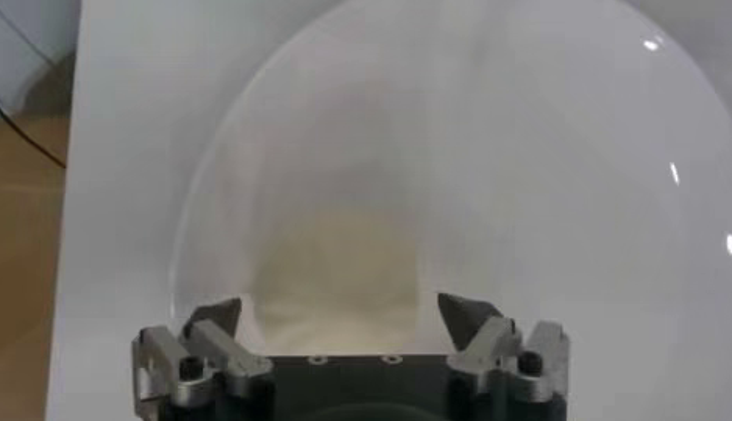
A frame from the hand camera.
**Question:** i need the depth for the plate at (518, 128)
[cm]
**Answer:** 27.4 centimetres

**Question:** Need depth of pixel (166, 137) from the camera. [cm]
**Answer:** 23.9 centimetres

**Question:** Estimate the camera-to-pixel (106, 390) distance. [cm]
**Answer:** 24.0 centimetres

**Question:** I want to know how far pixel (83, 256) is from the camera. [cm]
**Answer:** 23.3 centimetres

